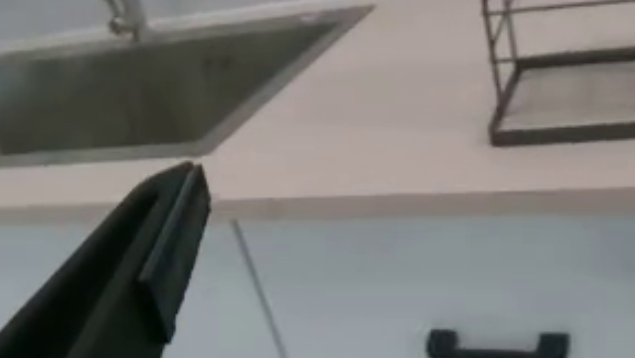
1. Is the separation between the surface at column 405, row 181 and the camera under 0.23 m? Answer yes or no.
No.
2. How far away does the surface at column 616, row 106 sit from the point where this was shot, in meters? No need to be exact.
0.51
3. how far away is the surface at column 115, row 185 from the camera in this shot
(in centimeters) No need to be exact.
61
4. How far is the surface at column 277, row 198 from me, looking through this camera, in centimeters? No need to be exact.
52
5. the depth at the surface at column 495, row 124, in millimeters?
519
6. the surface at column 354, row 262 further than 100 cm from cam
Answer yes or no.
No.
